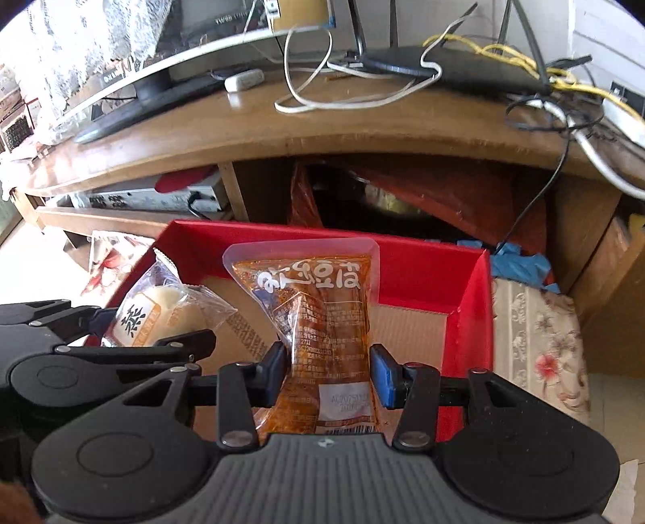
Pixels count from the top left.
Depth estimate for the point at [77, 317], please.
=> 5.3 in
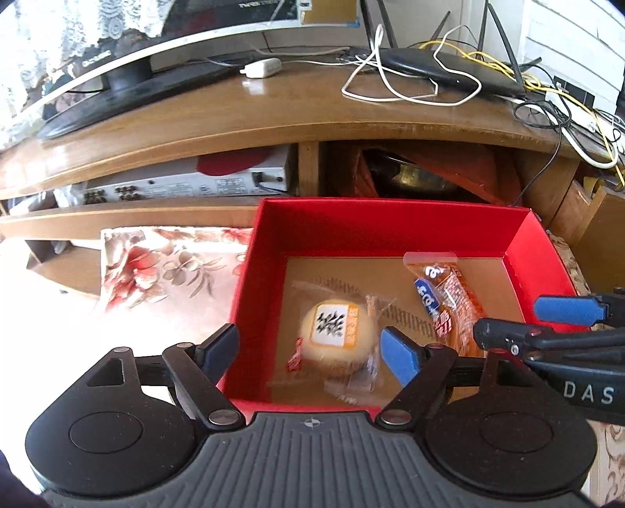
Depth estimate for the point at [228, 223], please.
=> 11.6 in
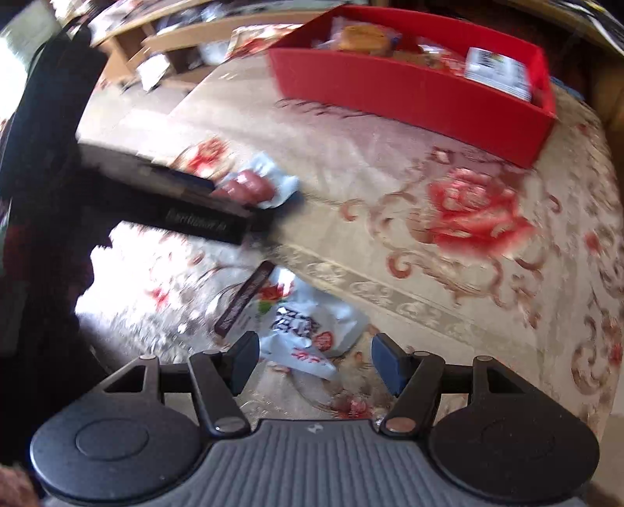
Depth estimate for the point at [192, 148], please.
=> 11.1 in
